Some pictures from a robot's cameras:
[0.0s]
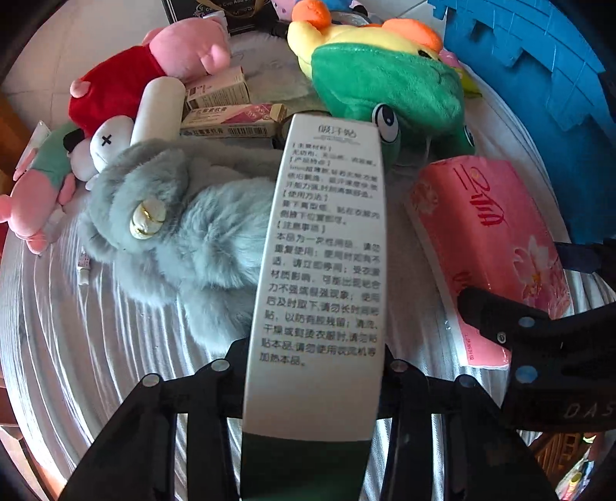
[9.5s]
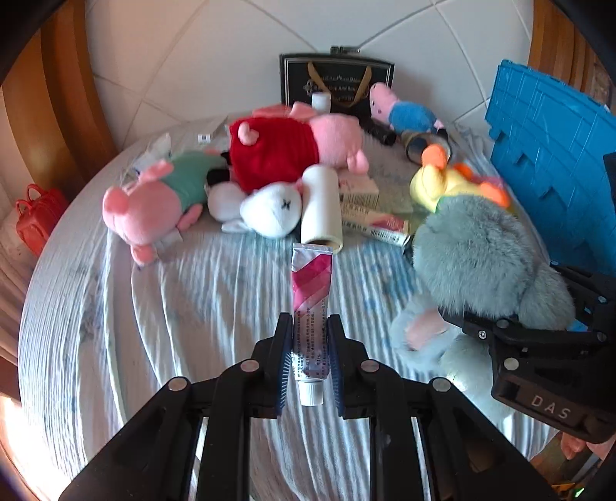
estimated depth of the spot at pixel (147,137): 54.6 centimetres
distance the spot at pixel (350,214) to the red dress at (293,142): 11.4 centimetres
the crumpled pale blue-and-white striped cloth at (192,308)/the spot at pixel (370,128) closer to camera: the crumpled pale blue-and-white striped cloth at (192,308)
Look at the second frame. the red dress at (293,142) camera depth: 26.5 centimetres
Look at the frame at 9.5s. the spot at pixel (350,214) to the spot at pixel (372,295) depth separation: 4.7 centimetres
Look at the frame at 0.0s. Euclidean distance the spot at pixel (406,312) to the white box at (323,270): 14.4 centimetres
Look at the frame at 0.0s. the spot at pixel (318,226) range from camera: 7.6 centimetres
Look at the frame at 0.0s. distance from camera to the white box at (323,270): 7.2 centimetres
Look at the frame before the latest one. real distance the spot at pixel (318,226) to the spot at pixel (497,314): 13.5 centimetres
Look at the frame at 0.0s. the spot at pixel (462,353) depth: 15.6 centimetres
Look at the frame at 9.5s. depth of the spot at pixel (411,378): 18.7 centimetres
